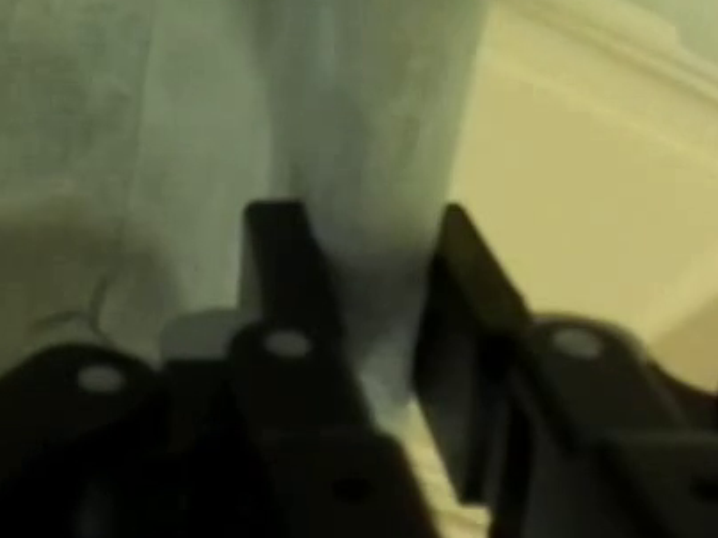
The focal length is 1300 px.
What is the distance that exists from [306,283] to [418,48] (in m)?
0.029

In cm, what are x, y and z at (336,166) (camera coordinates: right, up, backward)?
(-0.3, 1.2, -15.4)

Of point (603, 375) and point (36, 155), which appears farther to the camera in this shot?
point (36, 155)

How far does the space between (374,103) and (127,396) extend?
0.162 ft

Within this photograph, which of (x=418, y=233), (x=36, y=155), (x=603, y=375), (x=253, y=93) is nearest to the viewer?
(x=603, y=375)

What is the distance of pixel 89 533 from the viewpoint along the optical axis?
119mm

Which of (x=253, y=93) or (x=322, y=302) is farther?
(x=253, y=93)

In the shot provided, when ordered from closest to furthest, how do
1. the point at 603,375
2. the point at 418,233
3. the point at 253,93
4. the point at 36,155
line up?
the point at 603,375 < the point at 418,233 < the point at 253,93 < the point at 36,155

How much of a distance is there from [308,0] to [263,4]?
1.7cm

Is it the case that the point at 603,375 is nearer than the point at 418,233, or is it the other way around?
the point at 603,375

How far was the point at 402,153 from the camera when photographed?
0.495 ft

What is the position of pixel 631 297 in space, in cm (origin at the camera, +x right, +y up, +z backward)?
(7.9, -0.8, -41.5)

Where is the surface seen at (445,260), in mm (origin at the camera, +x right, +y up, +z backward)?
(9, 1, -155)

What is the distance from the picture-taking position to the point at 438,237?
15.8cm

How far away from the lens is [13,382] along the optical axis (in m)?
0.117

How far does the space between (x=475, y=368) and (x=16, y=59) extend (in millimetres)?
118

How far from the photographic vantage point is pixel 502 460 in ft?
0.443

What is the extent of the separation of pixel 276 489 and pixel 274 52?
8.4 cm

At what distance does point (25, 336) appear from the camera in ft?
0.792

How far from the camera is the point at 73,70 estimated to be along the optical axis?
0.744ft

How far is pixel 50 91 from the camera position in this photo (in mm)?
228

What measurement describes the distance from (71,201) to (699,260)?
227 millimetres

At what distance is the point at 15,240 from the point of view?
0.784ft
